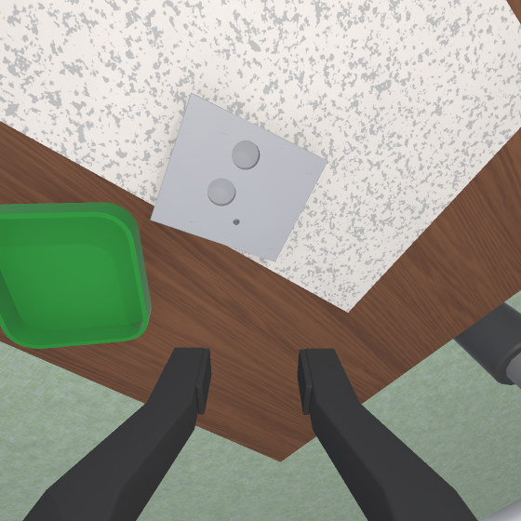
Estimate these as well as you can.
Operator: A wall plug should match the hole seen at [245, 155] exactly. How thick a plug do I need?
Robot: ~0.020 m
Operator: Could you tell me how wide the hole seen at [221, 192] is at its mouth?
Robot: ~0.021 m
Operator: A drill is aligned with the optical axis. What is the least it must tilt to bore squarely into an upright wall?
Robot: ~60°
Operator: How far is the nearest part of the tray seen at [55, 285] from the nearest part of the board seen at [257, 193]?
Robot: ~0.015 m
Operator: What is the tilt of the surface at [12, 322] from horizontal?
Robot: ~90°
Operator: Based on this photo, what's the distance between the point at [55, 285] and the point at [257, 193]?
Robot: ~0.184 m
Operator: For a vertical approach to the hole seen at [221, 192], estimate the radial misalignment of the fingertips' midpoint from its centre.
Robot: ~0.015 m
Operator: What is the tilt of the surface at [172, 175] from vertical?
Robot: ~90°
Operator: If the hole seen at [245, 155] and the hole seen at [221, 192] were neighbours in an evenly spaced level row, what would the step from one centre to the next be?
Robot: ~0.032 m
